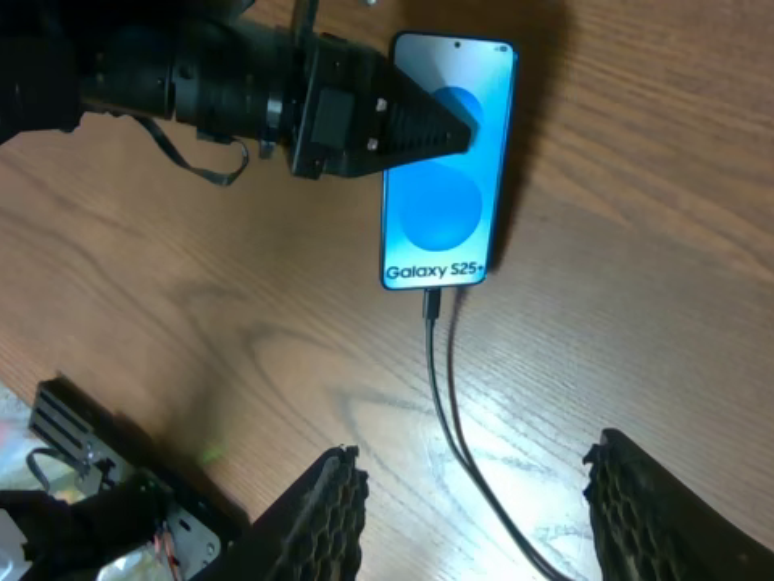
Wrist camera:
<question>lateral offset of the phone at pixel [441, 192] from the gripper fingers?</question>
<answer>1.2cm to the left</answer>
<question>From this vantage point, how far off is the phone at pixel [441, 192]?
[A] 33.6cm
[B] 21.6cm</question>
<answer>[A]</answer>
